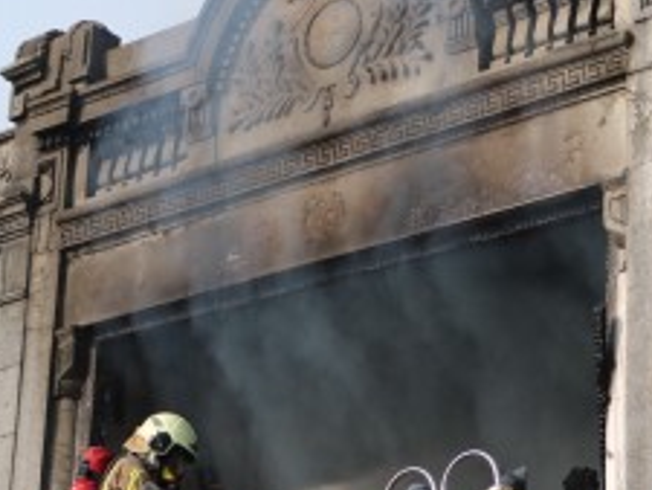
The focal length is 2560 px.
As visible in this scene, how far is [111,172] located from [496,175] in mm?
3817

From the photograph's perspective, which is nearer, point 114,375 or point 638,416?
point 638,416

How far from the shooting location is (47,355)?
19.3 metres

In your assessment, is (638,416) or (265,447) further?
(265,447)

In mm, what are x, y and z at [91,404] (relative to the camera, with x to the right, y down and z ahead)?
(-1737, 1181, 19030)

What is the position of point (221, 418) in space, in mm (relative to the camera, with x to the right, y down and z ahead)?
(-812, 1353, 19956)

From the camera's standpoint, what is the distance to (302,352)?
19.4 metres

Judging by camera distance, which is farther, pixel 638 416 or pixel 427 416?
pixel 427 416

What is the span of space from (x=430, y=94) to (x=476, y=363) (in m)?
2.89

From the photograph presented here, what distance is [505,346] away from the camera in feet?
63.6

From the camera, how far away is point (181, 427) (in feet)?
58.0

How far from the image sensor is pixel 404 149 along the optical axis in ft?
57.9

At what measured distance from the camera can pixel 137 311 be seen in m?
18.9

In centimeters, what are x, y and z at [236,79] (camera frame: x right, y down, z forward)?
(-66, -122, 1899)

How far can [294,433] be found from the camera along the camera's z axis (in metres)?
20.2

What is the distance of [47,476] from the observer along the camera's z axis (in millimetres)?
18902

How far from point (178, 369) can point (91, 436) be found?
977 mm

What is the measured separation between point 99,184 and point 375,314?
247 cm

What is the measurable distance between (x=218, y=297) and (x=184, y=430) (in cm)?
132

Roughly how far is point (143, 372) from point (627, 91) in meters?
4.82

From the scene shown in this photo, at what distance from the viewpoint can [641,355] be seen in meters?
15.8
